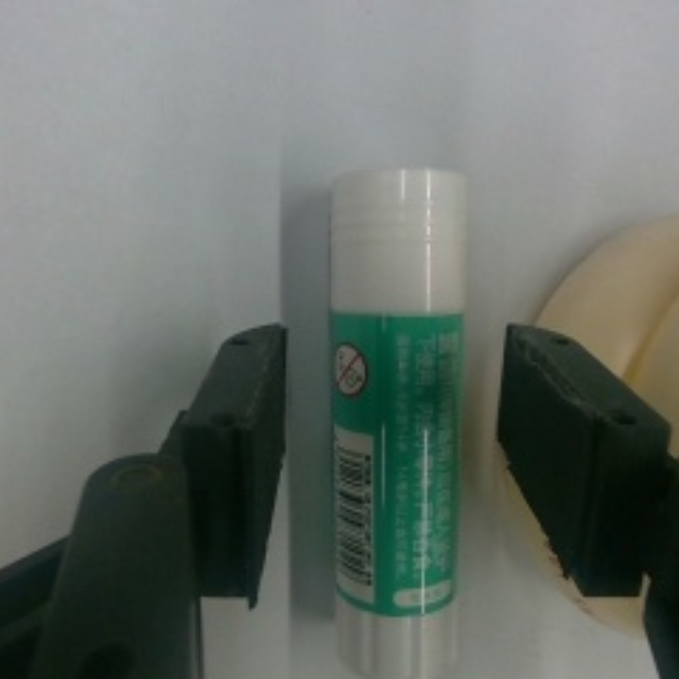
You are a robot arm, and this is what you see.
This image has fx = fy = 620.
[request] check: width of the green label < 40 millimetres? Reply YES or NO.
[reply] YES
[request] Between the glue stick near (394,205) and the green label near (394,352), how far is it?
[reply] 25 millimetres
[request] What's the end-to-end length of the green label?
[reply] 54 millimetres
